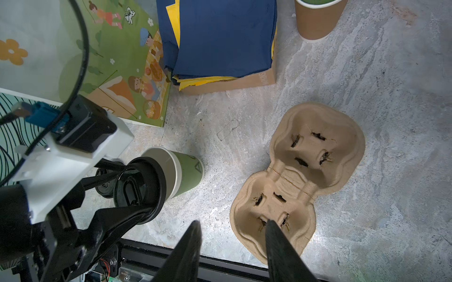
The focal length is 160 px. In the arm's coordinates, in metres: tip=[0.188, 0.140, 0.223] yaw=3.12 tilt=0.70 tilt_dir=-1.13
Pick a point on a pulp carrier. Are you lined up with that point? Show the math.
Pulp carrier: at (318, 156)
Where the gripper would land if lowered straight down: (268, 187)
Offset right in the picture ≈ 0.075 m
Offset up in the picture ≈ 0.047 m
Picture right, in the arm's axes = (cos(yaw), sin(yaw)) = (cos(3.12), sin(3.12)) = (-1.000, 0.022)
Picture up, in the arm's axes = (-sin(yaw), cos(yaw)) = (-0.022, -1.000)
Move = offset right * picture right + offset up * picture up = 0.075 * (-1.000, 0.022) + 0.047 * (-0.022, -1.000) = (-0.076, -0.045) m
Goal = tip + move = (0.188, 0.140) + (-0.076, -0.045) = (0.112, 0.095) m
Length of the move = sqrt((-0.076)^2 + (-0.045)^2) = 0.088 m
Lined up (within 0.02 m)? 0.088 >= 0.02, so no
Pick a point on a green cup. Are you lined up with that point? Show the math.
Green cup: at (187, 170)
Where the gripper would land if lowered straight down: (268, 187)
Offset right in the picture ≈ -0.134 m
Offset up in the picture ≈ 0.025 m
Picture right, in the arm's axes = (cos(yaw), sin(yaw)) = (cos(3.12), sin(3.12)) = (-1.000, 0.022)
Picture up, in the arm's axes = (-sin(yaw), cos(yaw)) = (-0.022, -1.000)
Move = offset right * picture right + offset up * picture up = -0.134 * (-1.000, 0.022) + 0.025 * (-0.022, -1.000) = (0.133, -0.028) m
Goal = tip + move = (0.188, 0.140) + (0.133, -0.028) = (0.321, 0.112) m
Length of the move = sqrt(0.133^2 + (-0.028)^2) = 0.136 m
Lined up (within 0.02 m)? 0.136 >= 0.02, so no
